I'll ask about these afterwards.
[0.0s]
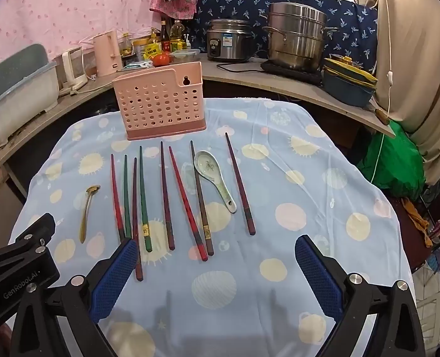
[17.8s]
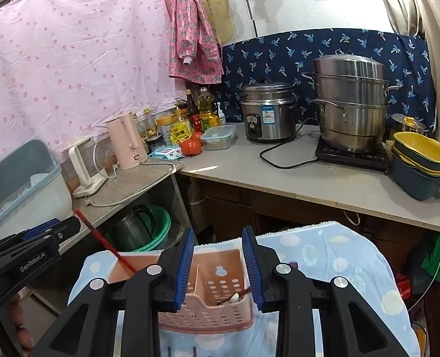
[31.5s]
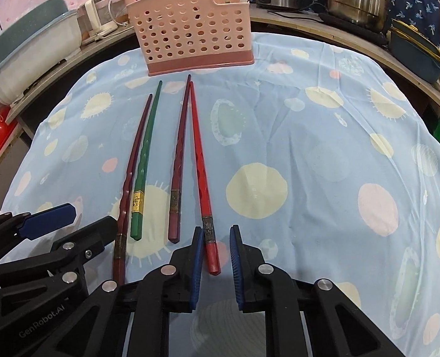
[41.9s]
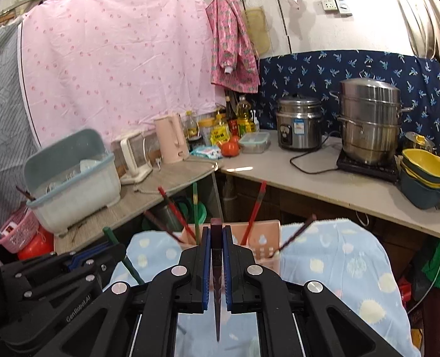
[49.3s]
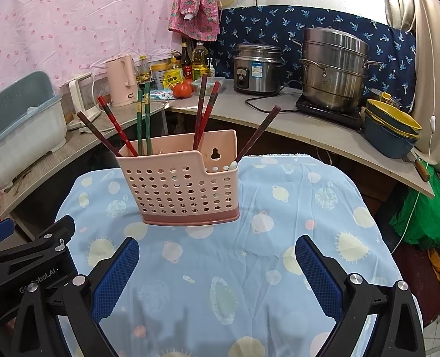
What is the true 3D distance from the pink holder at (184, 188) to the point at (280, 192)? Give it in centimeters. Best guess: 19.7 cm.
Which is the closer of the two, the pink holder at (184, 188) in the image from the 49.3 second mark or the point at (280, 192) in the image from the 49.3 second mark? the pink holder at (184, 188) in the image from the 49.3 second mark
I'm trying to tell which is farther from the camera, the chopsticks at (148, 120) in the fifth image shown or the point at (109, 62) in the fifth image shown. The point at (109, 62) in the fifth image shown sits farther back.
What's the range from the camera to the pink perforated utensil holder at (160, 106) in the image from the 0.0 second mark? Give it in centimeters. Somewhere near 36.5 cm.
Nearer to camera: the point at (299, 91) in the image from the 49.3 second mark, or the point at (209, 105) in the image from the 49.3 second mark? The closer one is the point at (209, 105) in the image from the 49.3 second mark.
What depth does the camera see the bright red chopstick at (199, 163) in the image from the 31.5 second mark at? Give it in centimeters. Estimated at 16.1 cm.
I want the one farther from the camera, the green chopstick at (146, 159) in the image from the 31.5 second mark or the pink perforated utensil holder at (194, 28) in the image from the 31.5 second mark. The pink perforated utensil holder.
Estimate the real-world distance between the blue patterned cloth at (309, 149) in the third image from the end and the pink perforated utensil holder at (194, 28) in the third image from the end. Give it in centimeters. Straight line: 23.7 cm.
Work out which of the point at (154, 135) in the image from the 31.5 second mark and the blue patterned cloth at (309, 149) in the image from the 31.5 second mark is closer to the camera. the blue patterned cloth at (309, 149) in the image from the 31.5 second mark
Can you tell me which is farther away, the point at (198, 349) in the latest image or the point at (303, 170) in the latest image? The point at (303, 170) in the latest image is more distant.
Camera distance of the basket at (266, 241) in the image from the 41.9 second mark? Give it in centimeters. Close to 36.3 cm.
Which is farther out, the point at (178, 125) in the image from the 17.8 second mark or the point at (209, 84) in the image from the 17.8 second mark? Looks like the point at (209, 84) in the image from the 17.8 second mark.
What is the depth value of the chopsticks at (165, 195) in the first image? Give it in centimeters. Around 28.4 cm.
